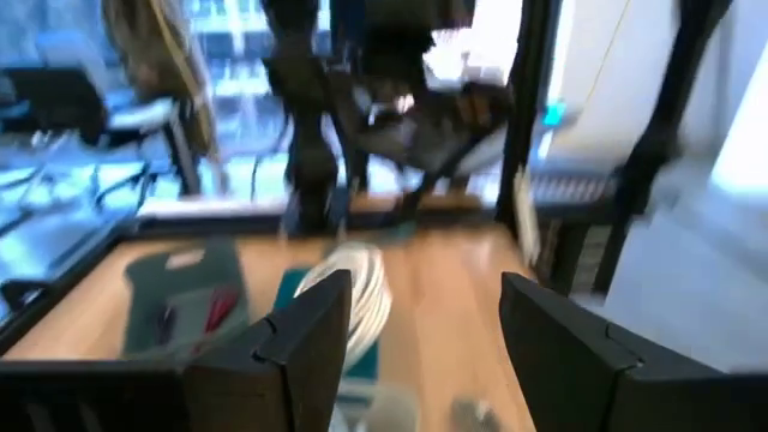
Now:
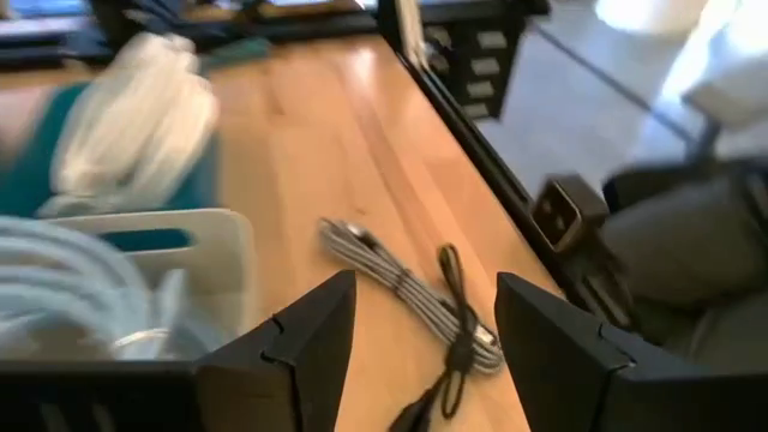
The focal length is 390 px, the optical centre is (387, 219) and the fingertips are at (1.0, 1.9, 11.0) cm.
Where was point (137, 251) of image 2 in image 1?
[343, 408]
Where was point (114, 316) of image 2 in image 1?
out of view
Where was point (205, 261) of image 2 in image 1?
[379, 424]
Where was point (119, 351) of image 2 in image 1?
out of view
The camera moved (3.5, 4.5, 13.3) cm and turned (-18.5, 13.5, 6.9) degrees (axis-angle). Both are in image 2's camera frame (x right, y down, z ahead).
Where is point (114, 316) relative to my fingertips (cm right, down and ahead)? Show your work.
In image 1: out of view, so can't triangulate
Depth by eye ≈ 19.3 cm
Right of the camera ≈ -13.7 cm
Down from the camera ≈ 4.8 cm
Offset = (right, down, depth) - fingertips = (-13.7, 4.8, 19.3) - (1.0, 1.9, 11.0) = (-14.7, 2.9, 8.3) cm
Is that point where the fingertips would close? no
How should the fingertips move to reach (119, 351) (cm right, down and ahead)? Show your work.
In image 1: out of view, so can't triangulate
Depth by eye ≈ 18.2 cm
Right of the camera ≈ -12.7 cm
Down from the camera ≈ 6.2 cm
Offset = (right, down, depth) - fingertips = (-12.7, 6.2, 18.2) - (1.0, 1.9, 11.0) = (-13.7, 4.3, 7.2) cm
Is that point where the fingertips would close? no
